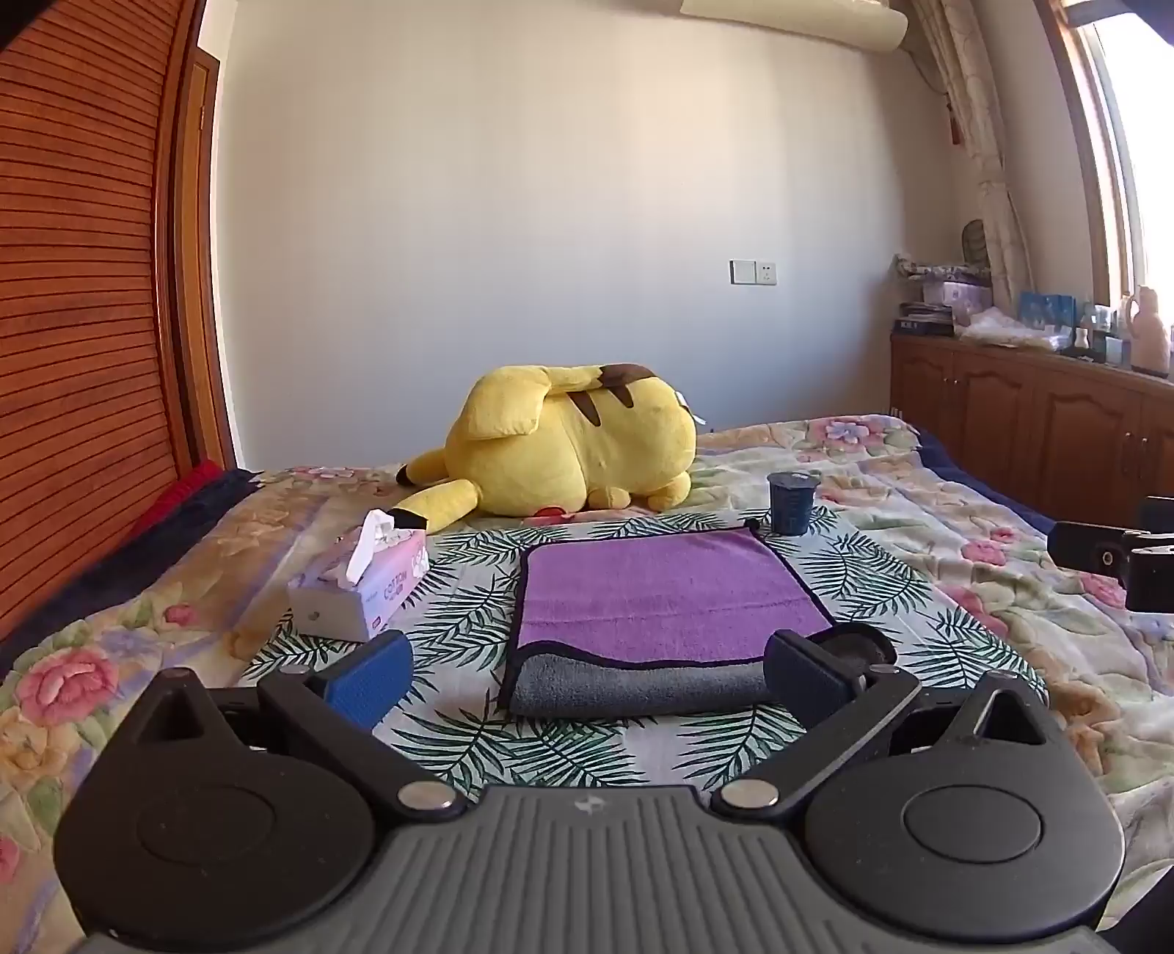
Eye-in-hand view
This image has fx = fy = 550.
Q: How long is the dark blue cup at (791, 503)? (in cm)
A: 8.1 cm.
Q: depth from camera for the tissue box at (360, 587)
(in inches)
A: 17.7 in.
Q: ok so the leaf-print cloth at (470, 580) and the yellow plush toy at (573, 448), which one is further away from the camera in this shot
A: The yellow plush toy.
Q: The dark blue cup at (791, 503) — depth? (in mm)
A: 641 mm.
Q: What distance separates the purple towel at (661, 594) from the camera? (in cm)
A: 52.6 cm.
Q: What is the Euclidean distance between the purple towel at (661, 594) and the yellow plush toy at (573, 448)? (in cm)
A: 34.1 cm.
